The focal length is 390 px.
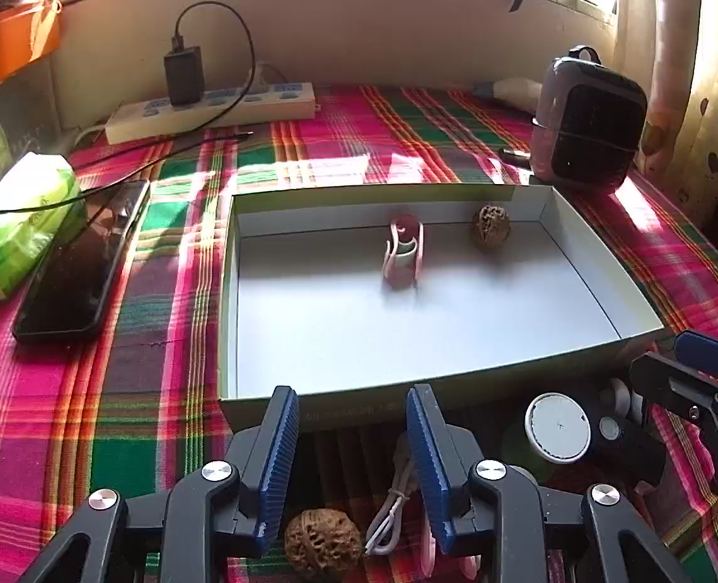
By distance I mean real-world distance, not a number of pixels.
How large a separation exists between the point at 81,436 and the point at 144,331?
73mm

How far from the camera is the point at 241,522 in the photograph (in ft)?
0.218

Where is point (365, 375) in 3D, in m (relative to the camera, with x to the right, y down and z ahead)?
(0.004, 0.042, 0.190)

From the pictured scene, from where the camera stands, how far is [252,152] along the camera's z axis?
0.346 meters

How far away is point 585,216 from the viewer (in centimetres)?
32.0

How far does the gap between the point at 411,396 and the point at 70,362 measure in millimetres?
194

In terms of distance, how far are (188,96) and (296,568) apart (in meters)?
0.460

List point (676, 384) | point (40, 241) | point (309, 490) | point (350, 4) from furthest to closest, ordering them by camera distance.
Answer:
point (350, 4), point (40, 241), point (309, 490), point (676, 384)

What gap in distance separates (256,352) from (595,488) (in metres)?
0.165

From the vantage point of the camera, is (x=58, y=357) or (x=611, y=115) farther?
(x=611, y=115)

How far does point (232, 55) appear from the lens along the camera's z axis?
1.461 feet

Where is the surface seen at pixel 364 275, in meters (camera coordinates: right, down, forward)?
(0.003, -0.010, 0.238)

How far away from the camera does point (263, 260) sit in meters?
0.241

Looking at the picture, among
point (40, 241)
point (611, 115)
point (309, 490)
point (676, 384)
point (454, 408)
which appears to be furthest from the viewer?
point (611, 115)

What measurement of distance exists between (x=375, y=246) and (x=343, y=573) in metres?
0.195

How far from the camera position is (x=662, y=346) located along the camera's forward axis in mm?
216

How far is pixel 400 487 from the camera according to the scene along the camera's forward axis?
141mm

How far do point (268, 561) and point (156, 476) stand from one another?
2.50 inches

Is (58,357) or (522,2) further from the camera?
(522,2)

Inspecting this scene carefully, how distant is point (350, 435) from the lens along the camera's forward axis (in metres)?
0.170

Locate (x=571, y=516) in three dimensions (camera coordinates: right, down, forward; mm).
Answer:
(46, 48, 64)

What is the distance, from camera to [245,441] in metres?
0.089

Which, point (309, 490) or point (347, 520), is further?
point (309, 490)
